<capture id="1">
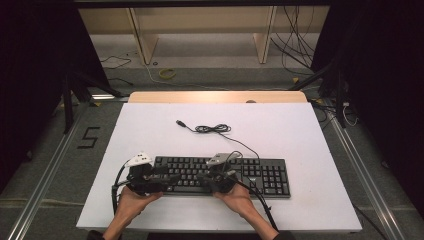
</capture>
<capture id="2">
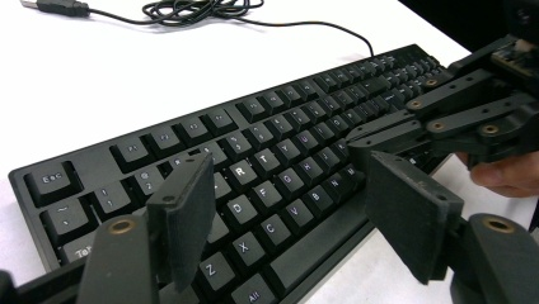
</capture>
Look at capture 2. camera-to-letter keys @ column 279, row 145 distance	184 millimeters
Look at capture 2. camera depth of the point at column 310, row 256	149 millimeters
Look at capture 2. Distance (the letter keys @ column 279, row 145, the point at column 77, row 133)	126 millimeters
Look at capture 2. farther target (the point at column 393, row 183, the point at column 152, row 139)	the point at column 152, row 139
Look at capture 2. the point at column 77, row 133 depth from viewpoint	169 millimeters
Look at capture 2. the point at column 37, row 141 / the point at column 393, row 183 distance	188 millimeters
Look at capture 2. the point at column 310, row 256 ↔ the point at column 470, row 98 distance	137 millimeters
